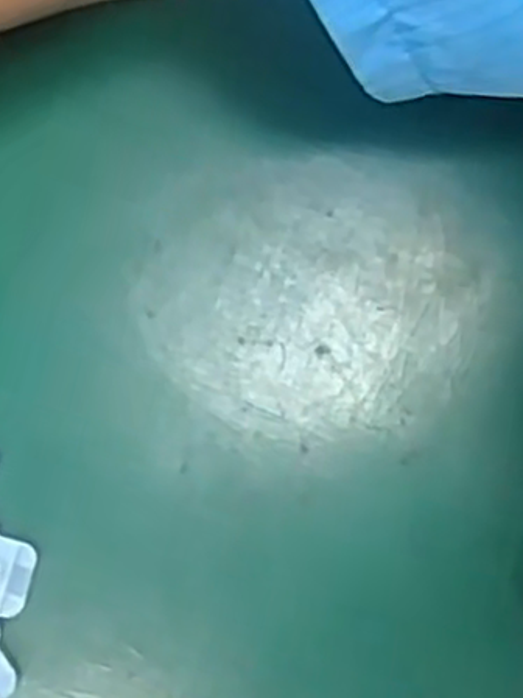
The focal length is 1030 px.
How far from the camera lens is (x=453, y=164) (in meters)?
0.278

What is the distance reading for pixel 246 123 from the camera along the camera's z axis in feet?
0.896

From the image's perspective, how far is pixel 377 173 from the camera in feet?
0.917

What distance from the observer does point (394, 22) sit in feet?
0.748

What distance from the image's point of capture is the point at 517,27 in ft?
0.756

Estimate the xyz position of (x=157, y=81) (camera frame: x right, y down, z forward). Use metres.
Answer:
(-0.027, -0.071, 0.266)

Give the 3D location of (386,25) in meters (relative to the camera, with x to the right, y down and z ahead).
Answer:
(0.028, -0.073, 0.228)

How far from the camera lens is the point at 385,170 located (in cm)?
27.9

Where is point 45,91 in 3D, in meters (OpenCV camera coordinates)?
(-0.057, -0.068, 0.263)

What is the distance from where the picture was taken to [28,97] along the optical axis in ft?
0.861

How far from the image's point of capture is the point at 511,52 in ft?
0.770

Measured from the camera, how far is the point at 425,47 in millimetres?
232
